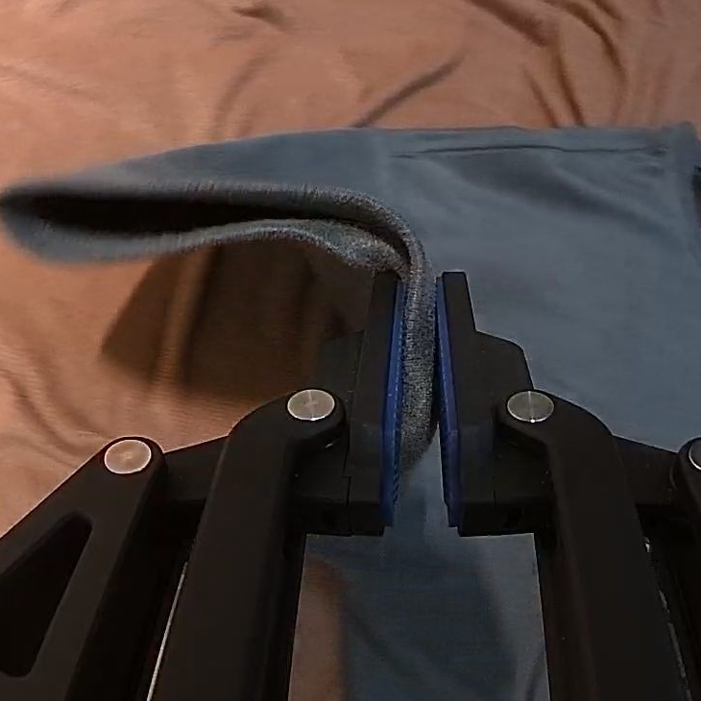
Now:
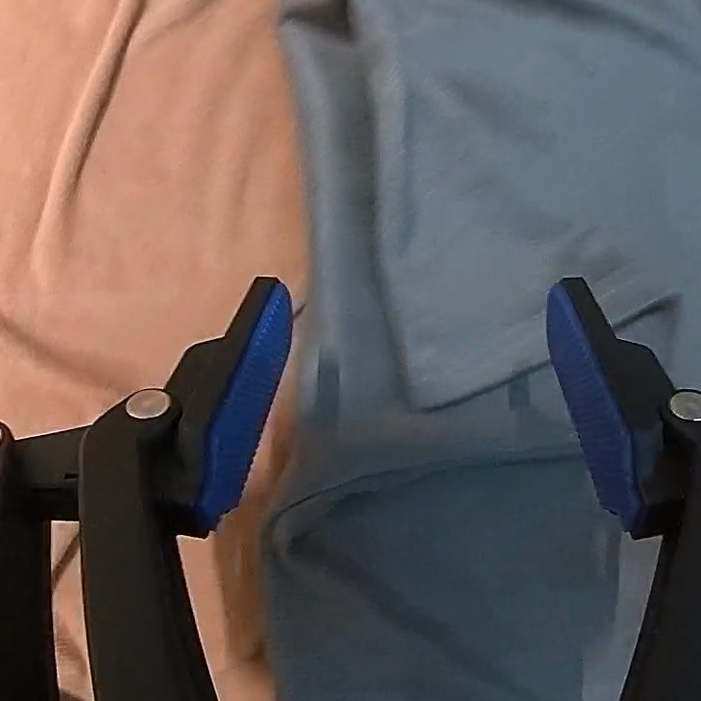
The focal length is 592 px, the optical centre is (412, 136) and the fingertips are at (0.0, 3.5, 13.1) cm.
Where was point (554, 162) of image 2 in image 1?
[556, 329]
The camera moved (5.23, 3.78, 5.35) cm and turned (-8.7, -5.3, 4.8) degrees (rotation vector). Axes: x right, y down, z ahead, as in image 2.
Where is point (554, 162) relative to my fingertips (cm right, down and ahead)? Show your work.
In image 1: (556, 329)
Lens distortion: too large to triangulate
Depth ≈ 21.9 cm
Right of the camera ≈ 5.4 cm
Down from the camera ≈ 1.0 cm
From the fingertips = (right, down, depth) - fingertips = (5.4, 1.0, 21.9) - (0.0, 3.5, 13.1) = (5.4, -2.5, 8.8) cm
Is that point where the fingertips would close? no
